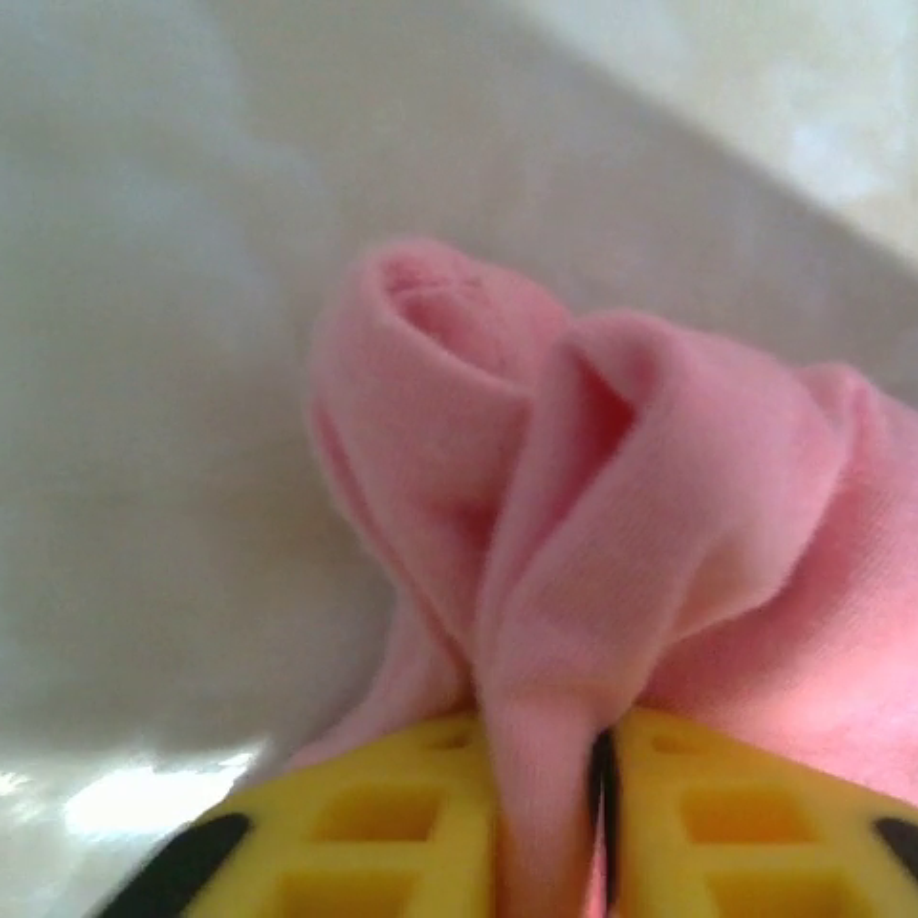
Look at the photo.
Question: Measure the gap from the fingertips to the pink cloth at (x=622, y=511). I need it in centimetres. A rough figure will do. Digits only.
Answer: 4

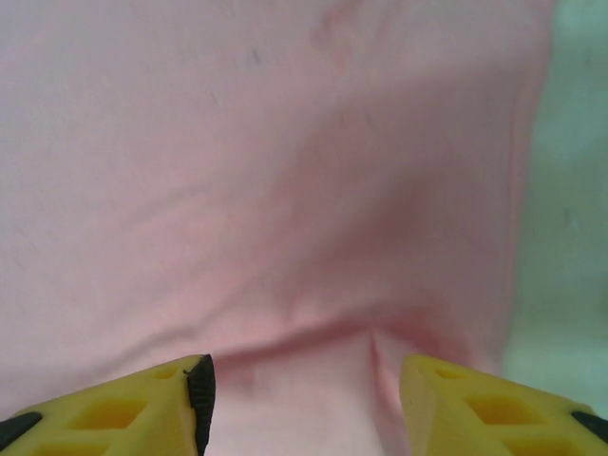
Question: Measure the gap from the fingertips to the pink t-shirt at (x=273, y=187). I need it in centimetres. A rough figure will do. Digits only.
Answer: 9

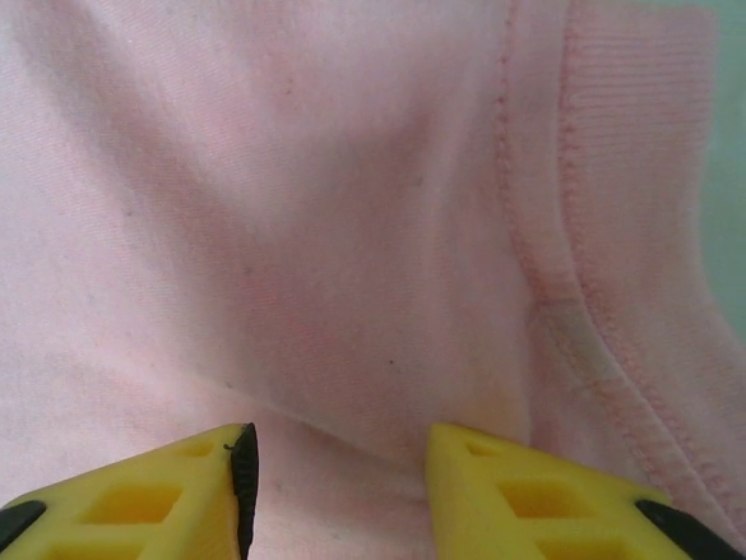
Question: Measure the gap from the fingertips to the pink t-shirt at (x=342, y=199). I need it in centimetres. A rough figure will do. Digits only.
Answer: 5

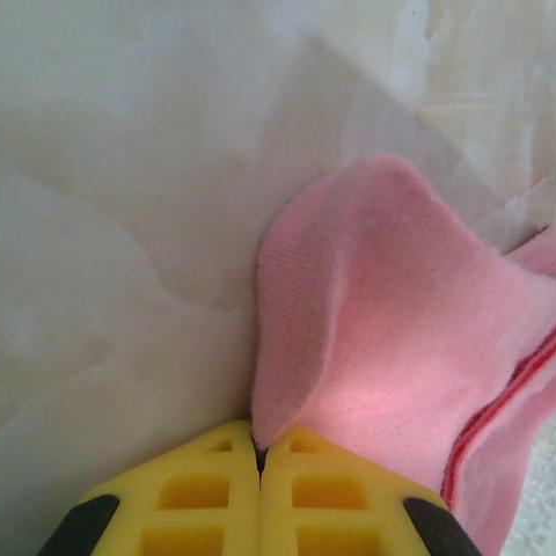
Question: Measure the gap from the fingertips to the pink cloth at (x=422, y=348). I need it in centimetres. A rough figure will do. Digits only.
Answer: 5

